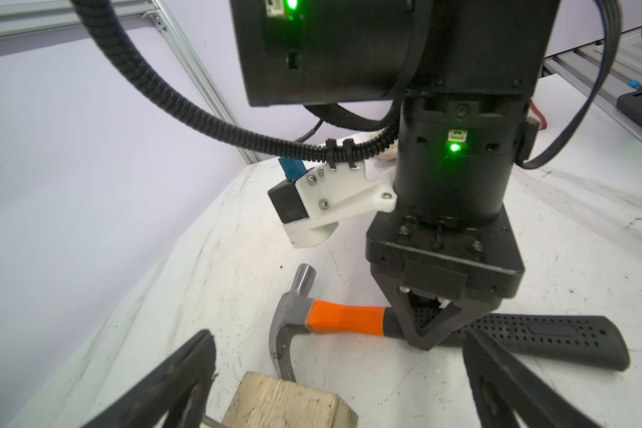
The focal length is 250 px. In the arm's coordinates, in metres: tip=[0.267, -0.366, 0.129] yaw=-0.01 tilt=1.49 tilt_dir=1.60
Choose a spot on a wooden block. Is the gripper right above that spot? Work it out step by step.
Wooden block: pixel (271, 403)
Spot straight below the gripper: below the image
Error right in the image ≈ -0.083 m
Error up in the image ≈ 0.021 m
Image right, in the arm's axes = (cos(yaw), sin(yaw)) = (cos(-0.01), sin(-0.01)) = (1.000, -0.010)
Image up, in the arm's axes = (-sin(yaw), cos(yaw)) = (0.010, 1.000)
Move = error right × image right + error up × image up = -0.083 × (1.000, -0.010) + 0.021 × (0.010, 1.000) = (-0.083, 0.022) m
New position = tip + move = (0.267, -0.366) + (-0.083, 0.022) = (0.184, -0.344) m
Distance to move = √((-0.083)² + 0.022²) = 0.086 m
Lined up (within 0.02 m)? 0.086 ≥ 0.02, so no
